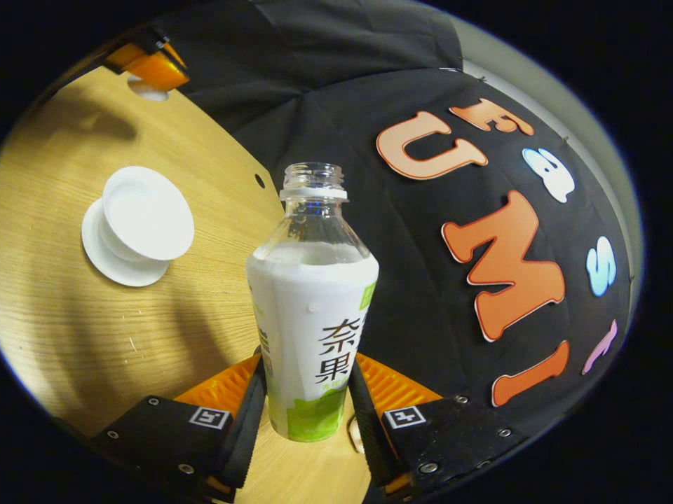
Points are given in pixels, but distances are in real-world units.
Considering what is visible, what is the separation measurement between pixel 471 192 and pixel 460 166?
99 millimetres

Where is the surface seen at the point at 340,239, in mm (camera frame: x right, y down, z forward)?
(2, -6, 91)

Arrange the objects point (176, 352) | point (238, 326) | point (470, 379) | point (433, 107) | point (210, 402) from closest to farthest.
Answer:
1. point (210, 402)
2. point (176, 352)
3. point (238, 326)
4. point (470, 379)
5. point (433, 107)

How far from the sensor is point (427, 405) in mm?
68

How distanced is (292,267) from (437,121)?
2.672ft

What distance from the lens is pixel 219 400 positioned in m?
0.071

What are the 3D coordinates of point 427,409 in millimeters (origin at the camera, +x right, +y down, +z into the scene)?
(41, 71, 65)

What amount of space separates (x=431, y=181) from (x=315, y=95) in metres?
0.586

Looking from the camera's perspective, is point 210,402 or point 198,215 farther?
point 198,215

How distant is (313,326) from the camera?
0.080 meters

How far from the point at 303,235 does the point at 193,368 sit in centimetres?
15.9

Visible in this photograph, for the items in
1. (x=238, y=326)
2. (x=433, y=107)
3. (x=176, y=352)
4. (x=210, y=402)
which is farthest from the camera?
(x=433, y=107)

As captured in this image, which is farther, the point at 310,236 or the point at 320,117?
the point at 320,117

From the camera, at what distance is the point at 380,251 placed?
1.899 feet

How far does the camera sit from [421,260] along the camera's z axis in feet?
1.763

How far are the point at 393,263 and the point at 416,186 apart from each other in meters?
0.249

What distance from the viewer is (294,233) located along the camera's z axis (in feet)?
0.293

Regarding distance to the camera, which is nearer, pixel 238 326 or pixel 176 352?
pixel 176 352

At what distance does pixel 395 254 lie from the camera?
22.21 inches

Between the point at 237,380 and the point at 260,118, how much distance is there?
33.01 inches

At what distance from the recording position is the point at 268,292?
80mm

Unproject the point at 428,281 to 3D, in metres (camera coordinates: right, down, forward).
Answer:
(0.231, 0.081, 0.522)

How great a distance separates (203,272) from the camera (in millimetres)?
212
